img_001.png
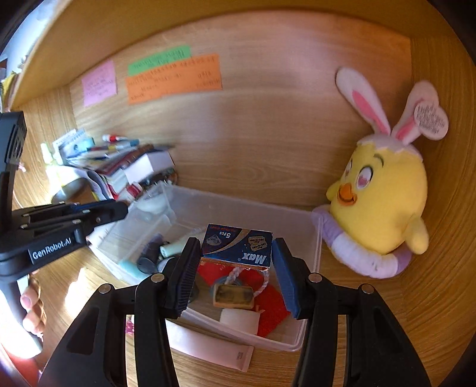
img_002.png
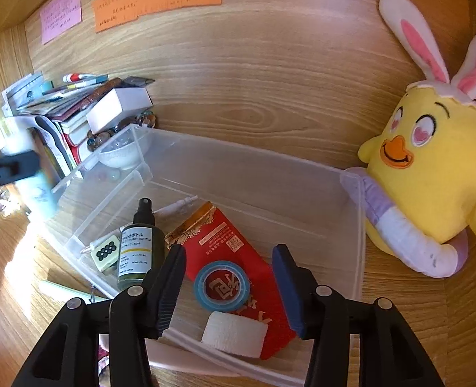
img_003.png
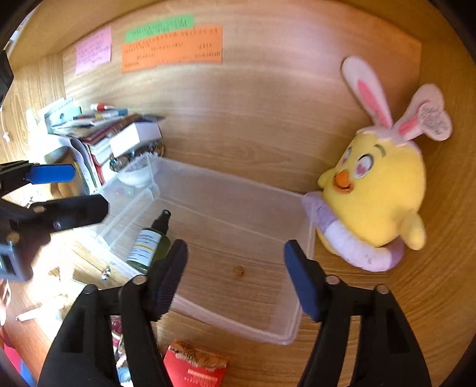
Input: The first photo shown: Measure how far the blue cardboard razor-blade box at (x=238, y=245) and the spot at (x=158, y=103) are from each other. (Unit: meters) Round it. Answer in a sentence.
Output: The straight-line distance between the blue cardboard razor-blade box at (x=238, y=245) and the spot at (x=158, y=103) is 0.31 meters.
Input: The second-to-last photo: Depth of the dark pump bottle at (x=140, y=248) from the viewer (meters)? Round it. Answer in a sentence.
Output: Seen from the camera, the dark pump bottle at (x=140, y=248) lies at a depth of 0.15 meters.
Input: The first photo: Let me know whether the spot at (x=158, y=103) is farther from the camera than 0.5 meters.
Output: No.
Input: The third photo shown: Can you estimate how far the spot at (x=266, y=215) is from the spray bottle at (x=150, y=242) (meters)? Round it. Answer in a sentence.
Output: The straight-line distance between the spray bottle at (x=150, y=242) and the spot at (x=266, y=215) is 0.15 meters.
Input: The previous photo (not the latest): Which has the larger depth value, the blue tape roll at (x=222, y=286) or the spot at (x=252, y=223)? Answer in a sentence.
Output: Depth comparison of the blue tape roll at (x=222, y=286) and the spot at (x=252, y=223): the farther is the spot at (x=252, y=223).
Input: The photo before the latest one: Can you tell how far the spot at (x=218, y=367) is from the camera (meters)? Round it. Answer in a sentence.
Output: Looking through the camera, the spot at (x=218, y=367) is about 0.12 meters away.
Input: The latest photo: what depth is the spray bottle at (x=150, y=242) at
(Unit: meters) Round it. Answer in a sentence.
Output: Judging by eye, the spray bottle at (x=150, y=242) is 0.18 meters from the camera.
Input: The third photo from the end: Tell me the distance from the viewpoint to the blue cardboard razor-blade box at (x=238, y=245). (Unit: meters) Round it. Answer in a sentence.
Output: Seen from the camera, the blue cardboard razor-blade box at (x=238, y=245) lies at a depth of 0.12 meters.
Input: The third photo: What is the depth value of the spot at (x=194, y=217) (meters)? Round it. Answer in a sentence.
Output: The spot at (x=194, y=217) sits 0.27 meters from the camera.
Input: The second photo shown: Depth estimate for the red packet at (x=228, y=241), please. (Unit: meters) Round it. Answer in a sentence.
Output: Seen from the camera, the red packet at (x=228, y=241) lies at a depth of 0.17 meters.
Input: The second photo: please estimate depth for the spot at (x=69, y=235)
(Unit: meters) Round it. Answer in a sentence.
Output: The camera sees the spot at (x=69, y=235) at a depth of 0.20 meters.
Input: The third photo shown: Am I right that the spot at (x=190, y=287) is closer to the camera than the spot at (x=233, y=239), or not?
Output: Yes.
